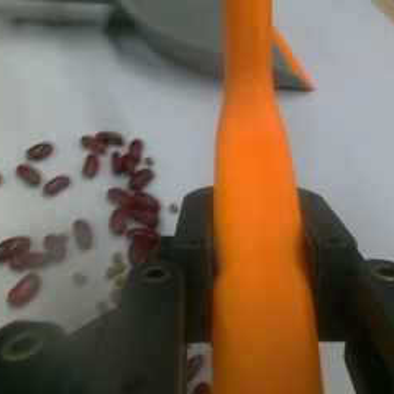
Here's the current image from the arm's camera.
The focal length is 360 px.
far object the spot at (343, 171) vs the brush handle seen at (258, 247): the spot at (343, 171)
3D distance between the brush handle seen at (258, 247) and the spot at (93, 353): 4.0 cm
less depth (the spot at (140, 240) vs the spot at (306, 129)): the spot at (140, 240)
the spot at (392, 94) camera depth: 30.0 cm
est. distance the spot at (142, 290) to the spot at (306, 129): 21.4 cm
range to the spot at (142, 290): 6.8 cm
